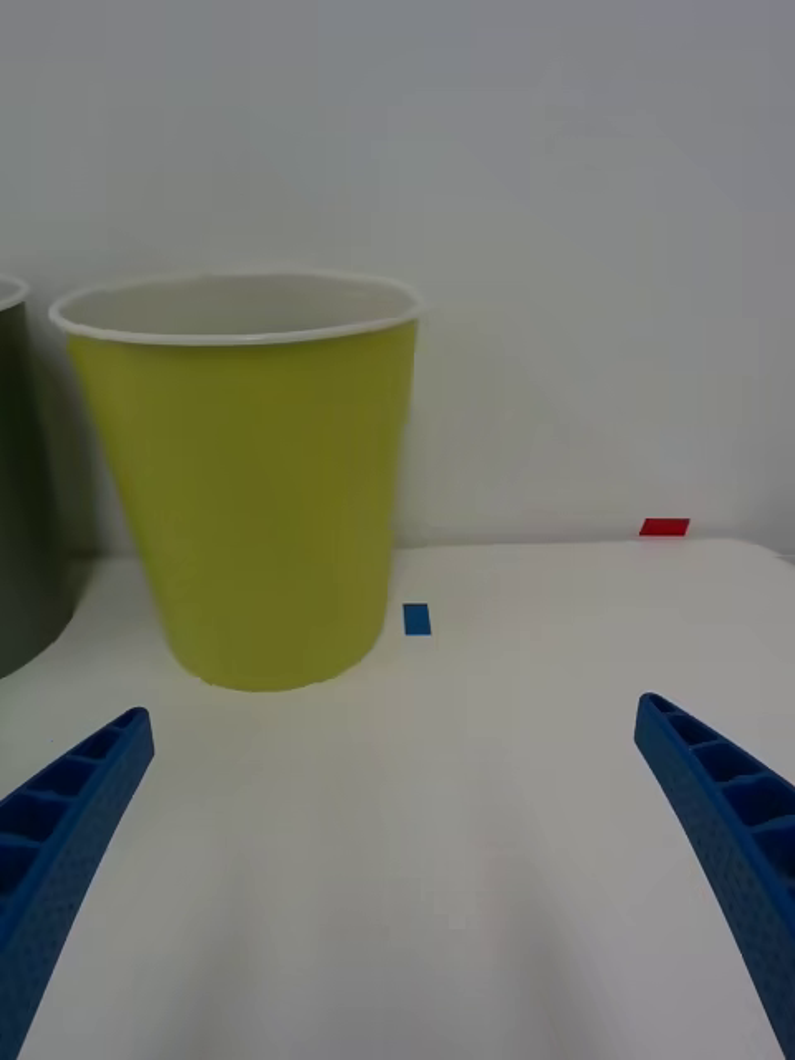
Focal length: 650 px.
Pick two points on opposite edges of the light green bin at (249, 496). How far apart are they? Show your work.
Real size ≈ 27.7 cm
Edge pixels: (233, 273), (244, 689)
Apparent size = √((244 − 233)² + (689 − 273)²) = 416 px
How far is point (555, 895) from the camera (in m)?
0.305
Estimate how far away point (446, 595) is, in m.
0.517
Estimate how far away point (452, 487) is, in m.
0.560
